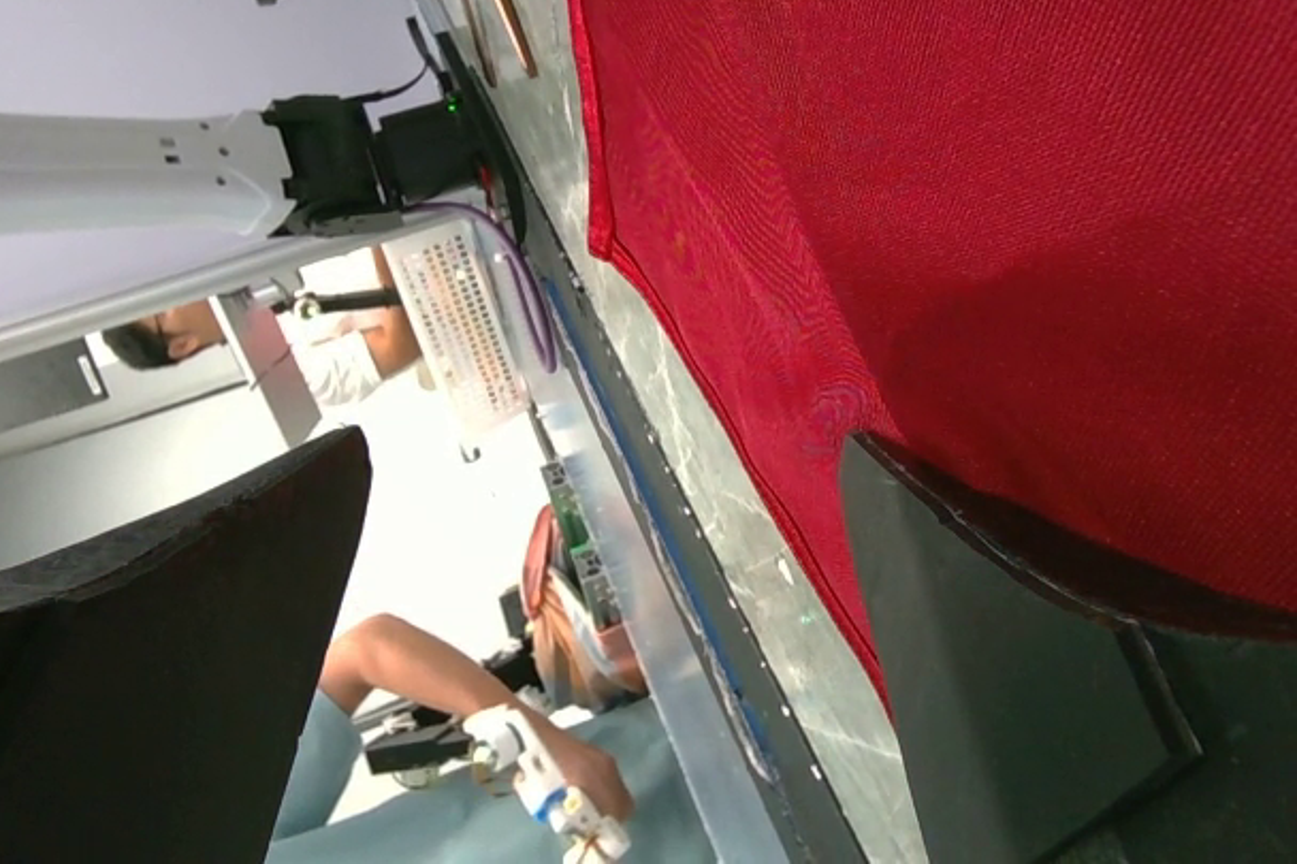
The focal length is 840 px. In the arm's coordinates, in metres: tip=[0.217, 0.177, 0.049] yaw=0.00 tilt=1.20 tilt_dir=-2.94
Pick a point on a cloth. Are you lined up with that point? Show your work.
Cloth: at (939, 107)
Spot straight below the gripper: (819, 371)
Error right in the picture ≈ 0.002 m
Error up in the picture ≈ 0.069 m
Picture right, in the arm's axes = (cos(yaw), sin(yaw)) = (cos(0.00), sin(0.00)) = (1.000, 0.000)
Picture up, in the arm's axes = (-sin(yaw), cos(yaw)) = (0.000, 1.000)
Move = error right × picture right + error up × picture up = 0.002 × (1.000, 0.000) + 0.069 × (0.000, 1.000) = (0.002, 0.069) m
Target = tip + move = (0.217, 0.177) + (0.002, 0.069) = (0.219, 0.246) m
Distance to move = √(0.002² + 0.069²) = 0.069 m
Lined up (within 0.02 m)? 0.069 ≥ 0.02, so no
